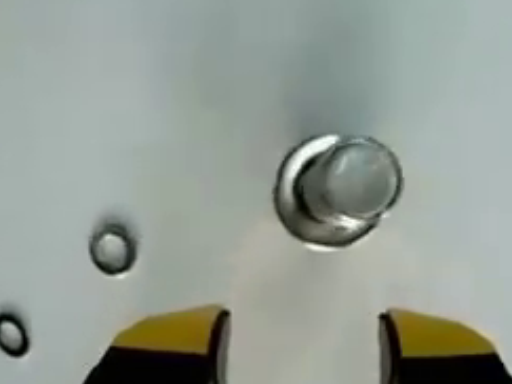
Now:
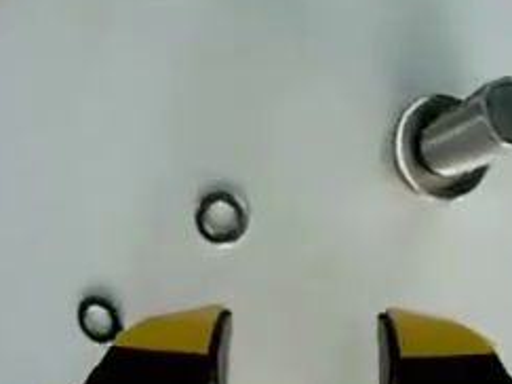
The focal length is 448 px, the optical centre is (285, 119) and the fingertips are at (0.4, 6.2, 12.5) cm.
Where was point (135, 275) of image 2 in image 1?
[41, 297]
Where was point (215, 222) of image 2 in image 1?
[106, 254]
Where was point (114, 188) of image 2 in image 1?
[23, 215]
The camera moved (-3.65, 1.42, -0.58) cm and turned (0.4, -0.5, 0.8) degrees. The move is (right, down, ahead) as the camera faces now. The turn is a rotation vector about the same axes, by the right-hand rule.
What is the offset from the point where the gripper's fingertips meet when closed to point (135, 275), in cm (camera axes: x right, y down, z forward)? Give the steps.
In image 1: (41, 297)
Lens distortion: too large to triangulate
Estimated depth ≈ 14.9 cm
Right of the camera ≈ -5.4 cm
Down from the camera ≈ 5.7 cm
From the fingertips = (right, down, depth) - fingertips = (-5.4, 5.7, 14.9) - (0.4, 6.2, 12.5) = (-5.8, -0.5, 2.4) cm
Between the fingers? no
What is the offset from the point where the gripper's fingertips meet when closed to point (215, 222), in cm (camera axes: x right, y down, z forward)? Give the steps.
In image 1: (106, 254)
Lens distortion: too large to triangulate
Estimated depth ≈ 15.4 cm
Right of the camera = (x - centre x) * depth / focal length = (215 - 285) * 15.4 / 448 = -2.4 cm
Down from the camera = (y - centre y) * depth / focal length = (222 - 119) * 15.4 / 448 = 3.5 cm
From the fingertips = (right, down, depth) - fingertips = (-2.4, 3.5, 15.4) - (0.4, 6.2, 12.5) = (-2.8, -2.7, 2.9) cm
Between the fingers? no
